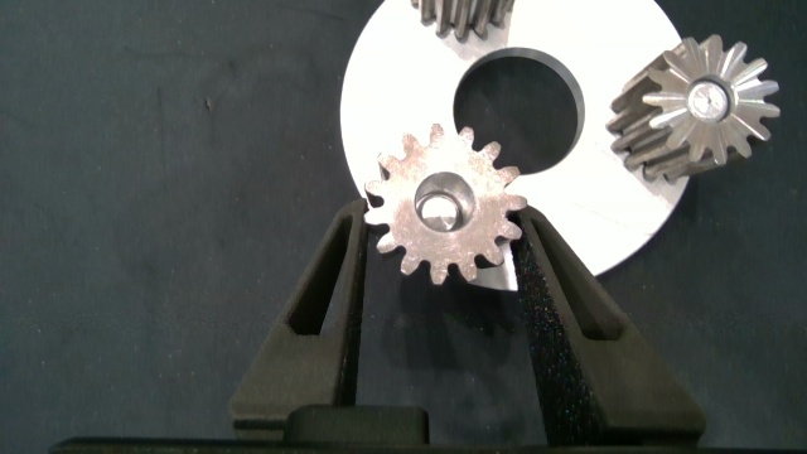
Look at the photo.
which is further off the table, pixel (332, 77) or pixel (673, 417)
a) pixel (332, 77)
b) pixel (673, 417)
b
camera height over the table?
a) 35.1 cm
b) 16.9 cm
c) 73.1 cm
b
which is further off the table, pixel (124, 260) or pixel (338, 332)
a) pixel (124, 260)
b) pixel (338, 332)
b
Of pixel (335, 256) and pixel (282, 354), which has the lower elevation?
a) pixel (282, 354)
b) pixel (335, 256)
b
